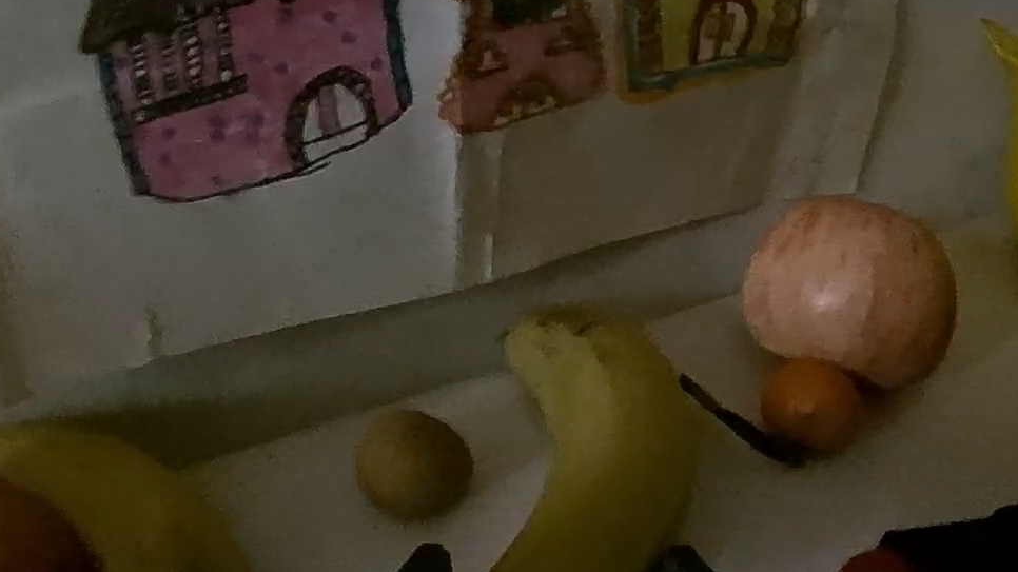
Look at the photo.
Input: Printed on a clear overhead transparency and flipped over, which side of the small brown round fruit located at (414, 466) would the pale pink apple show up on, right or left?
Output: left
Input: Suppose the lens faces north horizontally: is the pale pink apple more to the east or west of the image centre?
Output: east
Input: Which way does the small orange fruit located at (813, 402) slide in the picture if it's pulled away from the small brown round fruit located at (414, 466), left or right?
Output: right
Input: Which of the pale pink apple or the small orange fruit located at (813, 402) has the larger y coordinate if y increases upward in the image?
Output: the pale pink apple
